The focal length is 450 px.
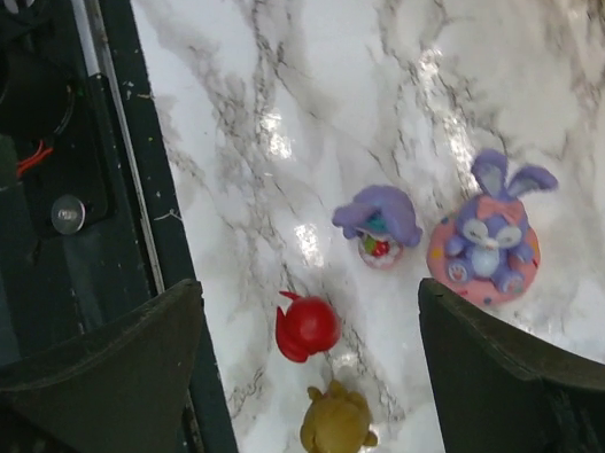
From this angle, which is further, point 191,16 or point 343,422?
point 191,16

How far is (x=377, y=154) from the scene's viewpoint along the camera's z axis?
0.957 feet

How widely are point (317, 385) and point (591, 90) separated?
0.250 m

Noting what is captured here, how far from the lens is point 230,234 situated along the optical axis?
0.320m

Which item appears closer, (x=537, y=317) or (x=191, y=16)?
(x=537, y=317)

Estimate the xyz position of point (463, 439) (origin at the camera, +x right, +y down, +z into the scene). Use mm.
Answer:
(36, 48, 99)

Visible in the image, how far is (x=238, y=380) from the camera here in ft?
1.031

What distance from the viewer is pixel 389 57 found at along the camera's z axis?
0.956 ft

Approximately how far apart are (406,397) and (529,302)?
3.79 inches

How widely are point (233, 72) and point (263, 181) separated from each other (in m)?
0.082

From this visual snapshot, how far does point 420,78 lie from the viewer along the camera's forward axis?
0.285m

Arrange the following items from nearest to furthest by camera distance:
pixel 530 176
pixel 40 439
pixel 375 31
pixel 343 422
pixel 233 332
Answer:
pixel 40 439
pixel 530 176
pixel 343 422
pixel 375 31
pixel 233 332

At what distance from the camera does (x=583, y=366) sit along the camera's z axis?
0.242 feet

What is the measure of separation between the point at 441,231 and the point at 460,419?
171 mm

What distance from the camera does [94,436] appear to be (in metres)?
0.083

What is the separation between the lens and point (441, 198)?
279mm

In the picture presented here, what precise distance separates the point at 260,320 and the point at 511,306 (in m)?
0.163

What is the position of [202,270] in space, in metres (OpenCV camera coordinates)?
(-0.071, 0.031, 0.325)

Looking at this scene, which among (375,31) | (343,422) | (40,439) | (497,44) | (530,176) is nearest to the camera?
(40,439)

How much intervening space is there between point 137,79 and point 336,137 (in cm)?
16.4

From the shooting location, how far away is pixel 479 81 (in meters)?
0.275

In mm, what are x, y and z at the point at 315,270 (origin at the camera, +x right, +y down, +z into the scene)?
(9, 29, 301)

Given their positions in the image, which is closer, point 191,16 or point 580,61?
point 580,61
